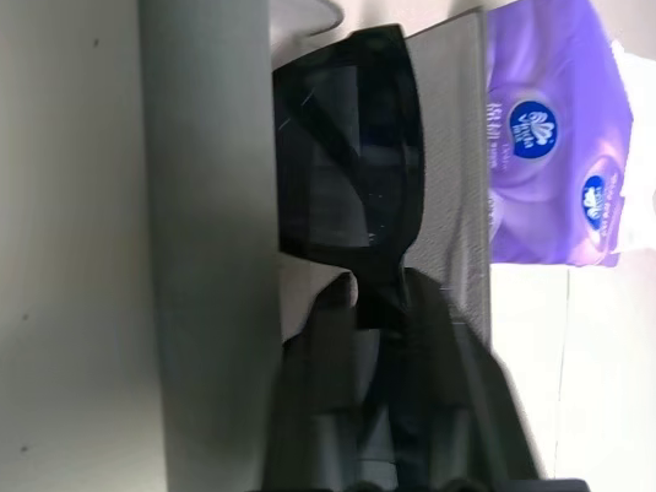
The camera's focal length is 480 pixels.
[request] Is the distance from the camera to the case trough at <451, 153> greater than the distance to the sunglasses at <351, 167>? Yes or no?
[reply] yes
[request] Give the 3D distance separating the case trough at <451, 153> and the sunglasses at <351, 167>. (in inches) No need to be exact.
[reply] ~2 in
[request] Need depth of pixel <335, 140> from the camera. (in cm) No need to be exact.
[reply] The camera is 13 cm from pixel <335, 140>.
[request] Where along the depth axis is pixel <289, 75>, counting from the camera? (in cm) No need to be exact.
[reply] Close to 13 cm.
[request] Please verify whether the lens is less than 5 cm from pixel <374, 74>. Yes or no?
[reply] no
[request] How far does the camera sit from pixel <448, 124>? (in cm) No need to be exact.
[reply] It's 17 cm away.
